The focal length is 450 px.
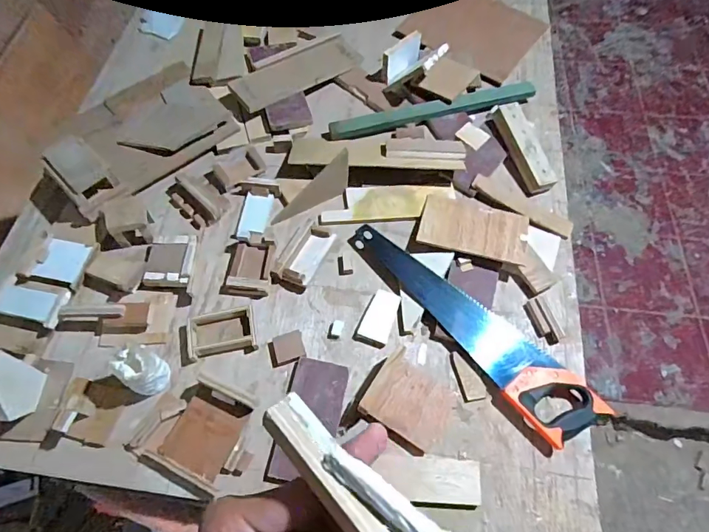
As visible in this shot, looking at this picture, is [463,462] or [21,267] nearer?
[463,462]

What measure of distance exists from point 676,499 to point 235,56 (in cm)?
175.4

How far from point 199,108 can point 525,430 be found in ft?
3.08

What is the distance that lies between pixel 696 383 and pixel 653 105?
4.018 feet

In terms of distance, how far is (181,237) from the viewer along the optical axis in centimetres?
86.3

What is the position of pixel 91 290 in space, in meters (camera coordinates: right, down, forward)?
(-0.488, 0.046, 0.817)

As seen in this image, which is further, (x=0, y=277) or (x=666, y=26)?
(x=666, y=26)

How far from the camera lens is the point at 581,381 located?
2.501ft

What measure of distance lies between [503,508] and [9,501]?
1.36 meters

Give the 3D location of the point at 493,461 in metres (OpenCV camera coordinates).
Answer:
(0.225, 0.318, 0.730)

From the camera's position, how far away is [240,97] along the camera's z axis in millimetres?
1017

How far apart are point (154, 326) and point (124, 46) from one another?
0.81 metres

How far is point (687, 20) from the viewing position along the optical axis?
2186 millimetres

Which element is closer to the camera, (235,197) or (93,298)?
(93,298)

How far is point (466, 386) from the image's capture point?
2.549 feet

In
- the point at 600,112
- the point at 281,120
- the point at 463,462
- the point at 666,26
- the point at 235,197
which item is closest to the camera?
the point at 463,462

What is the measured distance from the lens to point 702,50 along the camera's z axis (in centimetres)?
210.0

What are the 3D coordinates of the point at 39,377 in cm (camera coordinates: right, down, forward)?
(-52.7, 18.7, 73.6)

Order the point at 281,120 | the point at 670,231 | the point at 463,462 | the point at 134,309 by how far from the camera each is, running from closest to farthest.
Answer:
1. the point at 463,462
2. the point at 134,309
3. the point at 281,120
4. the point at 670,231

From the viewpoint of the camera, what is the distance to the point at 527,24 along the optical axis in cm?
122.7

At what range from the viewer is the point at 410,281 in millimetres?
849

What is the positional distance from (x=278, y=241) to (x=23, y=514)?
3.794 feet

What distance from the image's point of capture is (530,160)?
956 mm
